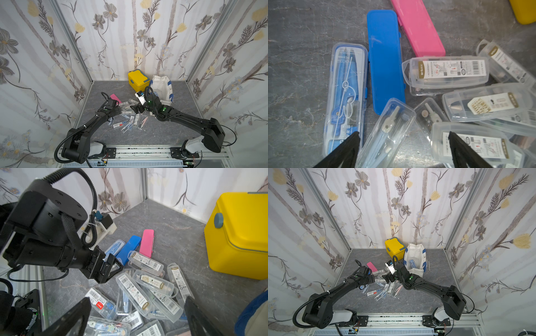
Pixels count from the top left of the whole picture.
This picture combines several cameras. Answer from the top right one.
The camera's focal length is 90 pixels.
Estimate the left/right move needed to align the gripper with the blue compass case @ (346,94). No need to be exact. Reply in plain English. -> For the fingers to line up with the blue compass case @ (346,94), the hand should shift 8 cm to the left.
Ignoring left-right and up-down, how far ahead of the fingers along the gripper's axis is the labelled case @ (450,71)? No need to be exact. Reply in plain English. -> The remaining forward travel before the fingers are even with the labelled case @ (450,71) is 6 cm.
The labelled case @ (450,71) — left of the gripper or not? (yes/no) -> no
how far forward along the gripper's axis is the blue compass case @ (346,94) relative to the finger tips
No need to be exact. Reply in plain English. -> Along the gripper's pointing direction, the blue compass case @ (346,94) lies ahead of the fingertips by 5 cm.
